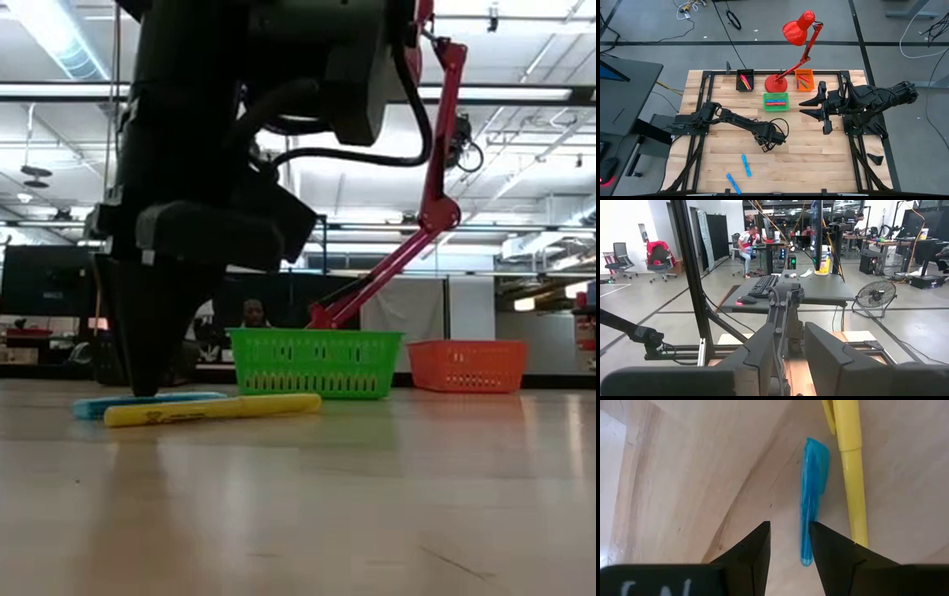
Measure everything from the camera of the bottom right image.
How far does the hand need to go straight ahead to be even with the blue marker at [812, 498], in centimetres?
Roughly 1.1 centimetres ahead of the tips.

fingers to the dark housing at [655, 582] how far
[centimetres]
8.2 centimetres away.

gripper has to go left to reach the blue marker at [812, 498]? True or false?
False.

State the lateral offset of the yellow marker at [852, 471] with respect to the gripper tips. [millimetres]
Best guess: 33 millimetres to the right.

